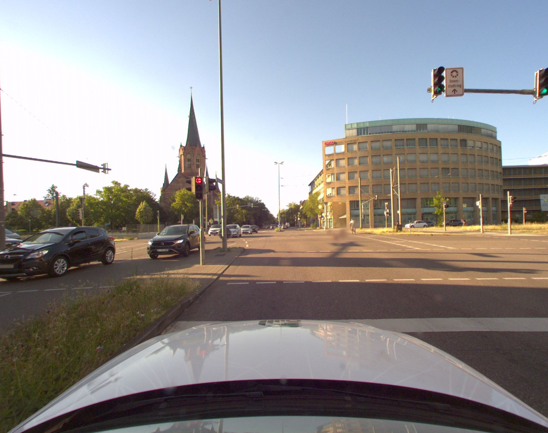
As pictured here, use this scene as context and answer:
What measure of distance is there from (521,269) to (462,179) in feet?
222

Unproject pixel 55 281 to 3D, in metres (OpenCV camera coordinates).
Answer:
(-6.65, 1.95, 7.97)

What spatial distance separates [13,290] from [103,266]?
3.75 meters

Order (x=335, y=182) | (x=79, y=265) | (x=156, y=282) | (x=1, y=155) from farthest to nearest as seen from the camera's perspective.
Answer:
(x=335, y=182)
(x=1, y=155)
(x=79, y=265)
(x=156, y=282)

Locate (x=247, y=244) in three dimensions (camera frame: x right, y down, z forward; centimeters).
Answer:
(-186, 194, 1833)

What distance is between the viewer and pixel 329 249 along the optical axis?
13.3m

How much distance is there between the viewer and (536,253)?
10.8 m

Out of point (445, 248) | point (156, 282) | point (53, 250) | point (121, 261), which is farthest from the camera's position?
point (445, 248)

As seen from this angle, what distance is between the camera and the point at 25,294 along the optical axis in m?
6.26

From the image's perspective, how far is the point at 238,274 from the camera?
757 cm

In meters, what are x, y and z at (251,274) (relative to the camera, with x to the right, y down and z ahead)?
(-0.66, 1.67, 7.58)

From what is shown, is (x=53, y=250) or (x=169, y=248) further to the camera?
(x=169, y=248)

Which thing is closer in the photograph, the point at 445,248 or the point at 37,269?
the point at 37,269

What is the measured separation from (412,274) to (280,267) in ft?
12.9

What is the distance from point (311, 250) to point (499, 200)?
265 ft

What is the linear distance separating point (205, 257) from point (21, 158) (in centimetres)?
1277

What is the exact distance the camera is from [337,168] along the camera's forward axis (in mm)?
64967

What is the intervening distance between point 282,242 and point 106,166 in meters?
16.1

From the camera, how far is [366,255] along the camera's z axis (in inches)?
429

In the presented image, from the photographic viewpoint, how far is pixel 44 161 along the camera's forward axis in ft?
53.5

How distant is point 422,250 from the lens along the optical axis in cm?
1215

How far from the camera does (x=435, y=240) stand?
17.3 m

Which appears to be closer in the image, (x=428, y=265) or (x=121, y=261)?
(x=428, y=265)
